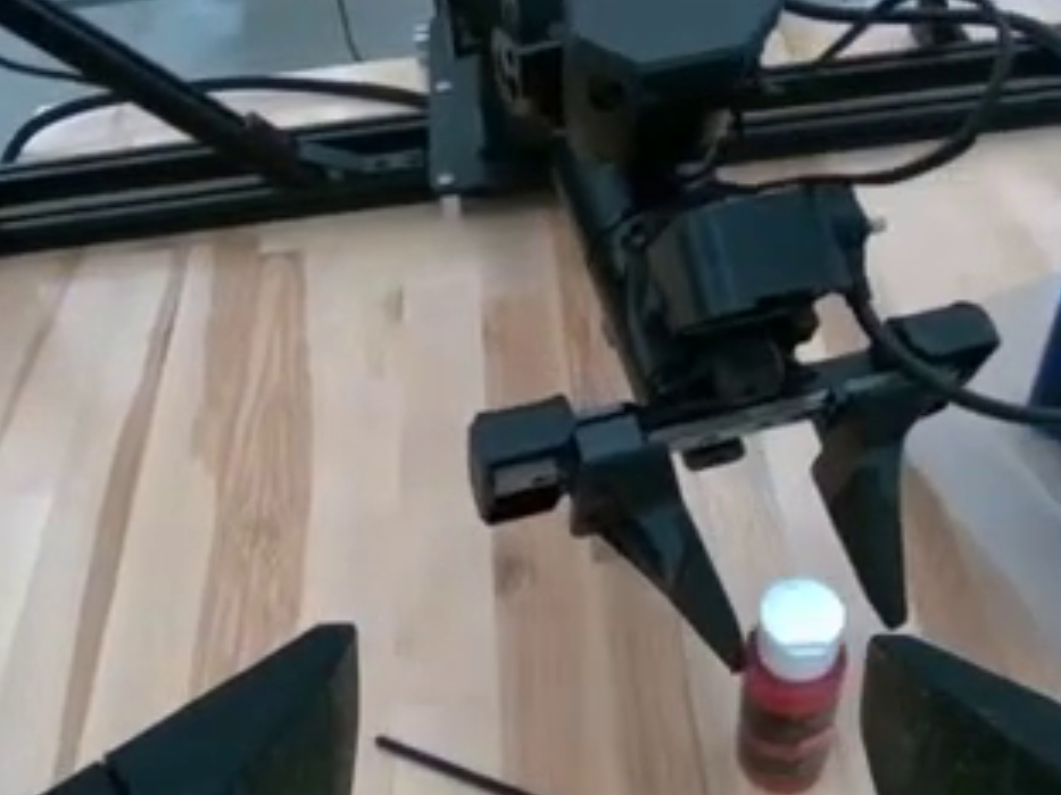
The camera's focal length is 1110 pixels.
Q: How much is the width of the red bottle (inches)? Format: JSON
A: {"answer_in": 1.3}
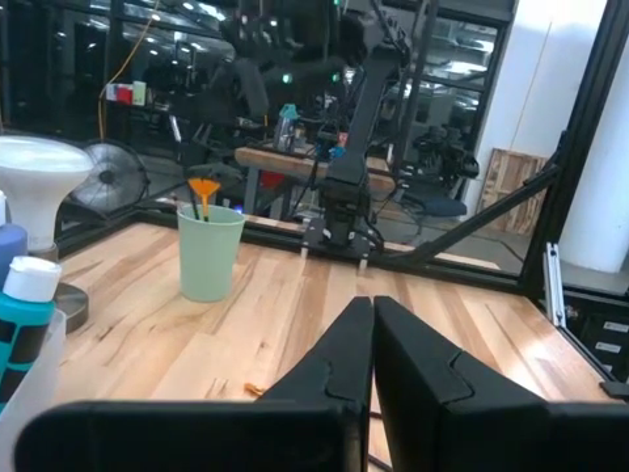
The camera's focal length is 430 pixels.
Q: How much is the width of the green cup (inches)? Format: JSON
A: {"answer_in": 2.6}
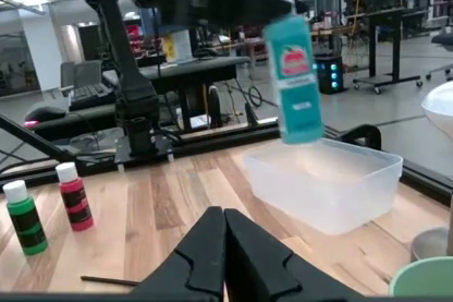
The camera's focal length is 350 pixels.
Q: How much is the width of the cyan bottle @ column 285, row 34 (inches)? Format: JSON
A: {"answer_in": 1.8}
